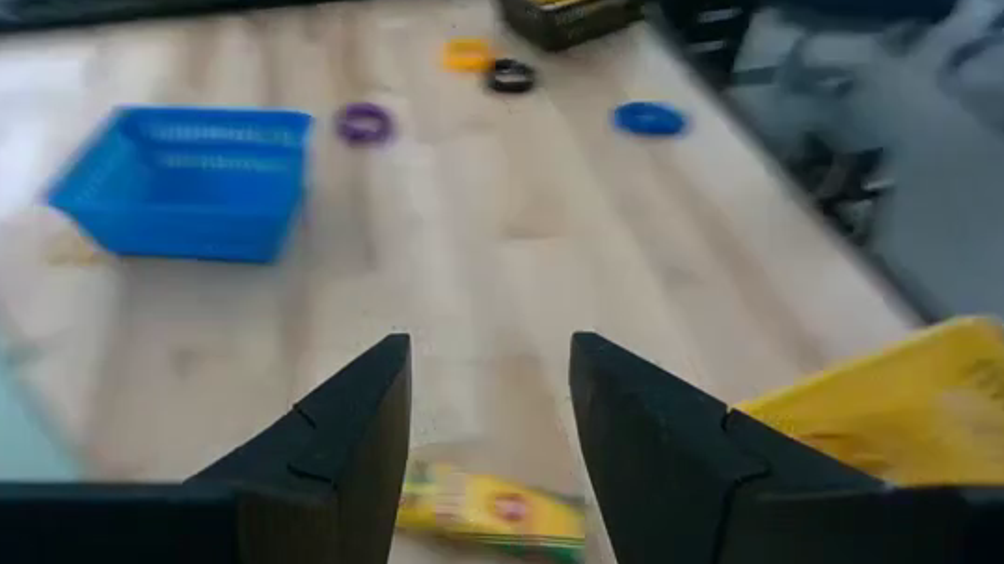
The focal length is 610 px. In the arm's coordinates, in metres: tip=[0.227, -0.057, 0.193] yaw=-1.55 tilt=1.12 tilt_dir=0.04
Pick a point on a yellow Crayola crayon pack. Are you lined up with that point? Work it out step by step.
Yellow Crayola crayon pack: pixel (475, 507)
Spot straight below the gripper: below the image
Error right in the image ≈ 0.000 m
Error up in the image ≈ 0.045 m
Image right, in the arm's axes = (cos(yaw), sin(yaw)) = (cos(-1.55), sin(-1.55)) = (0.021, -1.000)
Image up, in the arm's axes = (-sin(yaw), cos(yaw)) = (1.000, 0.021)
Move = error right · image right + error up · image up = 0.000 · (0.021, -1.000) + 0.045 · (1.000, 0.021) = (0.045, 0.001) m
Goal = tip + move = (0.227, -0.057) + (0.045, 0.001) = (0.272, -0.056) m
Distance to move = √(0.045² + 0.001²) = 0.045 m
Lined up (within 0.02 m)? 0.045 ≥ 0.02, so no
